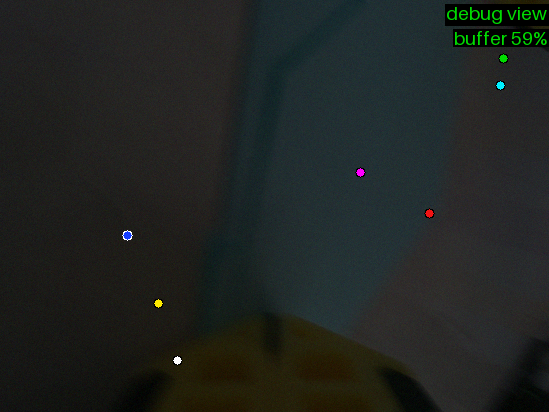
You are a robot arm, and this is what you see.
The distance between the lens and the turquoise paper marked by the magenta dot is 10.2 cm.
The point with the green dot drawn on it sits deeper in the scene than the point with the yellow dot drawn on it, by 8.4 cm.
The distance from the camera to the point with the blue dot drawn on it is 6.3 cm.
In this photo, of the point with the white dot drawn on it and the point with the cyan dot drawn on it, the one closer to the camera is the point with the white dot drawn on it.
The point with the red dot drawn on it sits 14.1 cm from the camera.
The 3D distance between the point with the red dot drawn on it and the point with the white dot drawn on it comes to 11.6 cm.
